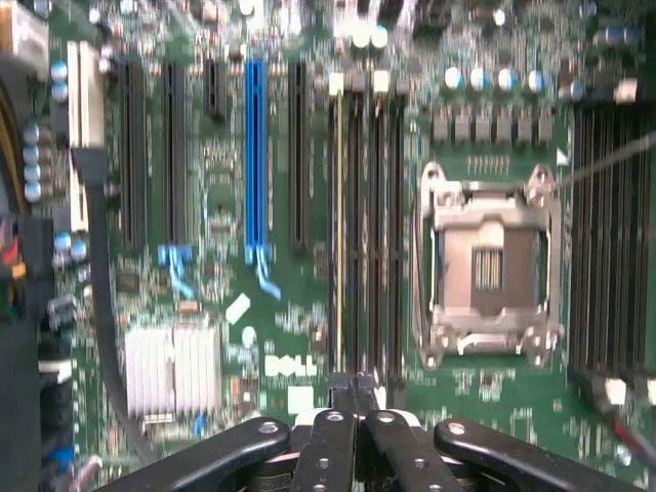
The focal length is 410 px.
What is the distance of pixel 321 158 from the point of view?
20.3cm

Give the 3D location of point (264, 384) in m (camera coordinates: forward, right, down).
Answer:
(0.207, -0.032, 0.069)

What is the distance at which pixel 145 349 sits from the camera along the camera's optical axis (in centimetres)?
19.9

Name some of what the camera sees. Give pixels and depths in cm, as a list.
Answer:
- heatsink (173,370): 19.9 cm
- CPU socket (491,264): 20.3 cm
- ram (339,236): 20.1 cm

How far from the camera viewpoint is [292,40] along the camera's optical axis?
20.1cm

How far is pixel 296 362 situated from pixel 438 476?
0.13m

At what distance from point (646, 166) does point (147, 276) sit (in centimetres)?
26.1

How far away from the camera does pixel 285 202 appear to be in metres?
0.20

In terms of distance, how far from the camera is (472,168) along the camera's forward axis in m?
0.20

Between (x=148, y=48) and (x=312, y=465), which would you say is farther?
(x=148, y=48)

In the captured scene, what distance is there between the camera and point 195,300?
0.673 feet

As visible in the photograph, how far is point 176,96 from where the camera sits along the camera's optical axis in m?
0.20

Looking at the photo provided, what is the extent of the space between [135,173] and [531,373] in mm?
225

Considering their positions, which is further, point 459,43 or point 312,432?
point 459,43

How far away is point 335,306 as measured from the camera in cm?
20.4

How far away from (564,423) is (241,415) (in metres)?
0.17

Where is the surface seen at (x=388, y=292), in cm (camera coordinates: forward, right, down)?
(20.3, 3.1, 2.1)
